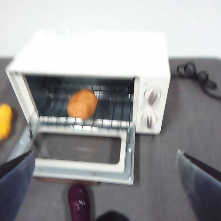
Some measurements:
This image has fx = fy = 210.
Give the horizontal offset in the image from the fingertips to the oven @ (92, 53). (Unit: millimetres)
Looks like 42 mm left.
